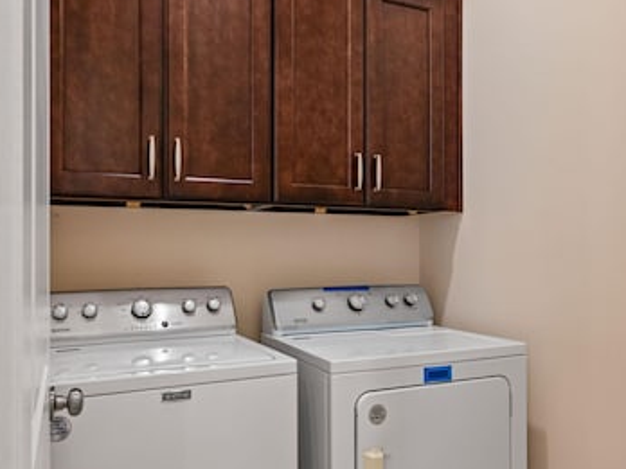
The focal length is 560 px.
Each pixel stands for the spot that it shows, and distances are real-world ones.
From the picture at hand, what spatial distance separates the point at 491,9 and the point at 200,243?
1441mm

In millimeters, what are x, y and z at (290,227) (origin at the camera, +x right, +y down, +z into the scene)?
(-97, -25, 2347)

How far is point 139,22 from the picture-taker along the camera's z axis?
5.83 feet

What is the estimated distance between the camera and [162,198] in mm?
1797

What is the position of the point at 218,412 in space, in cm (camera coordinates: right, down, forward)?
(-26, 48, 148)

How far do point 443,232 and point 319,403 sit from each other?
1.10 meters

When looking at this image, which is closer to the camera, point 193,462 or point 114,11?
point 193,462

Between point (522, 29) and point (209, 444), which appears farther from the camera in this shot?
point (522, 29)

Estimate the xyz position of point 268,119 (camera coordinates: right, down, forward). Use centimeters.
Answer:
(-15, -39, 195)

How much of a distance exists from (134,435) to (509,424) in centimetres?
122

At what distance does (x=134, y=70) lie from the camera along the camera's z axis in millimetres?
1762

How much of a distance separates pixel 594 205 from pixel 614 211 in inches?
2.9

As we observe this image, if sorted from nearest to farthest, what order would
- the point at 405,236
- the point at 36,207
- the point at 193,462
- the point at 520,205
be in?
the point at 36,207 → the point at 193,462 → the point at 520,205 → the point at 405,236

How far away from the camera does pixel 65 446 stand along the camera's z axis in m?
1.30

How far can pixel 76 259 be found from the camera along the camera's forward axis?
1.98 m

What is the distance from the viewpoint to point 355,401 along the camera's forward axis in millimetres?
1614

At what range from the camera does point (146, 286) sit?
208 cm

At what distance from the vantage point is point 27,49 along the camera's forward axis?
1.58 feet

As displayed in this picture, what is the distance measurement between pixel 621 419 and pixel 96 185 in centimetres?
175

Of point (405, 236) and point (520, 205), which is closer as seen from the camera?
point (520, 205)

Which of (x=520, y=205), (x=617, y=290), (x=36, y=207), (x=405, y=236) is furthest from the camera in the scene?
(x=405, y=236)

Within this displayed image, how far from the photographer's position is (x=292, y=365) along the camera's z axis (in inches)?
62.7

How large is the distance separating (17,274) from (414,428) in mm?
1512
